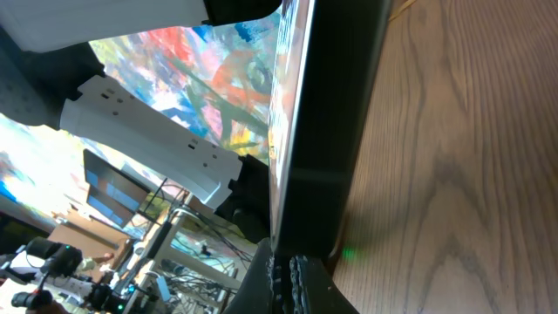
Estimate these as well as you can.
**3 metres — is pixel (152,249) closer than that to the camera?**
Yes

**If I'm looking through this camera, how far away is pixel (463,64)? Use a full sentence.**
Pixel (463,64) lies at roughly 0.39 metres from the camera.

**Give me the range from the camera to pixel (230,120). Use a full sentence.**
Relative to the camera, pixel (230,120) sits at a depth of 1.20 metres.

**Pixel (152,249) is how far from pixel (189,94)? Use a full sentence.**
The direct distance between pixel (189,94) and pixel (152,249) works out to 0.79 metres.

